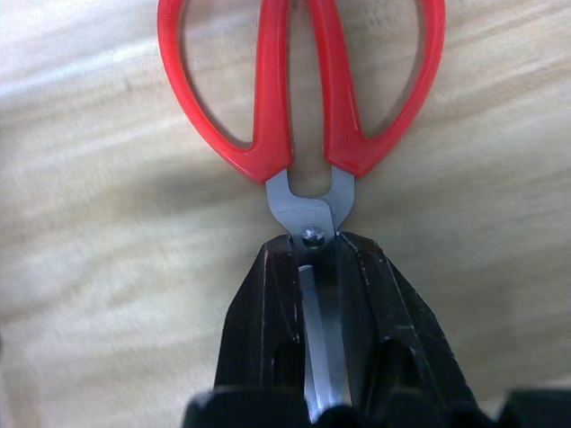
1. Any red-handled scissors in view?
Yes
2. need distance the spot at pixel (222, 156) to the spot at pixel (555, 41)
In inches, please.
~4.3in
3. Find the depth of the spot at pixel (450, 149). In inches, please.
~4.3in
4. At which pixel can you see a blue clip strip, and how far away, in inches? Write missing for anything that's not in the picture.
missing
